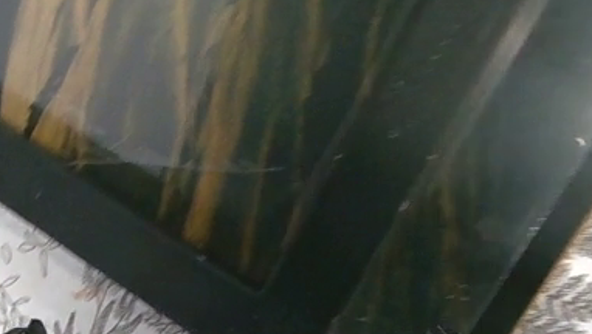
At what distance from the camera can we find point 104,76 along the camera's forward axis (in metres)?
0.21

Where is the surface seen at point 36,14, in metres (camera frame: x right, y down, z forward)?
(-0.083, -0.048, 0.213)

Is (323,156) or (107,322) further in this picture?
(107,322)

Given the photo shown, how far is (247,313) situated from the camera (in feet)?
0.53

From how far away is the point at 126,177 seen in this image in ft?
0.68

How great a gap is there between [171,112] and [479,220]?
0.307ft

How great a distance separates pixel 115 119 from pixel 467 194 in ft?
0.35

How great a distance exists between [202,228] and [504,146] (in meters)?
0.09

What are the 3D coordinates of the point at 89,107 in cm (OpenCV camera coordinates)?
(-6.5, -1.9, 20.9)

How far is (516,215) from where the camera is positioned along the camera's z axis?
0.18 m

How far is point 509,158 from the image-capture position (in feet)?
0.58

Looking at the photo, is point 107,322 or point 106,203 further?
point 107,322

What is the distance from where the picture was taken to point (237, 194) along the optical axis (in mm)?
195

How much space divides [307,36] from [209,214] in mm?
58

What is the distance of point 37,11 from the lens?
21.3 centimetres

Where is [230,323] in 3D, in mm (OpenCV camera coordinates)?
(-17, 40, 164)

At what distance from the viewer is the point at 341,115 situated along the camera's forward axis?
0.19 meters

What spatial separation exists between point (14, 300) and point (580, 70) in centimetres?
18.8

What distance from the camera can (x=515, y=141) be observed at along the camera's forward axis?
0.18m

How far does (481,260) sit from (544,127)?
0.122 feet

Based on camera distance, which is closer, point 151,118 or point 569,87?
point 569,87
